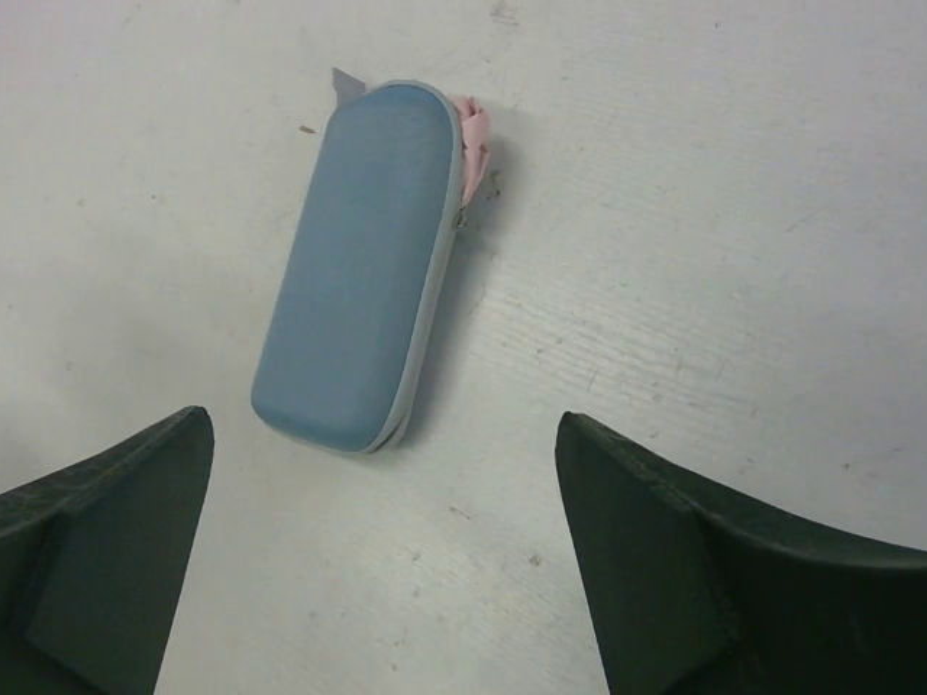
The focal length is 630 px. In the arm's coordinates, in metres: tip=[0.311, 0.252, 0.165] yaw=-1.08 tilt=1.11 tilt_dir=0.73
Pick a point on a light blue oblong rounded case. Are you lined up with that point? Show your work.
Light blue oblong rounded case: at (338, 372)
Going straight down, the gripper lands at: (533, 444)
Offset right in the image ≈ -0.078 m
Offset up in the image ≈ 0.033 m
Image right, in the arm's axes = (cos(yaw), sin(yaw)) = (cos(-1.08), sin(-1.08)) = (0.471, -0.882)
Image up, in the arm's axes = (-sin(yaw), cos(yaw)) = (0.882, 0.471)
Move = offset right · image right + offset up · image up = -0.078 · (0.471, -0.882) + 0.033 · (0.882, 0.471) = (-0.008, 0.084) m
New position = tip + move = (0.311, 0.252) + (-0.008, 0.084) = (0.303, 0.336) m
Distance to move = √((-0.008)² + 0.084²) = 0.084 m
Lined up (within 0.02 m)? 0.084 ≥ 0.02, so no
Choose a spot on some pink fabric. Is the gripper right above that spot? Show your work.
Pink fabric: at (474, 119)
Going straight down, the gripper lands at: (533, 444)
Offset right in the image ≈ -0.012 m
Offset up in the image ≈ 0.146 m
Image right, in the arm's axes = (cos(yaw), sin(yaw)) = (cos(-1.08), sin(-1.08)) = (0.471, -0.882)
Image up, in the arm's axes = (-sin(yaw), cos(yaw)) = (0.882, 0.471)
Move = offset right · image right + offset up · image up = -0.012 · (0.471, -0.882) + 0.146 · (0.882, 0.471) = (0.123, 0.079) m
New position = tip + move = (0.311, 0.252) + (0.123, 0.079) = (0.434, 0.331) m
Distance to move = √(0.123² + 0.079²) = 0.146 m
Lined up (within 0.02 m)? 0.146 ≥ 0.02, so no
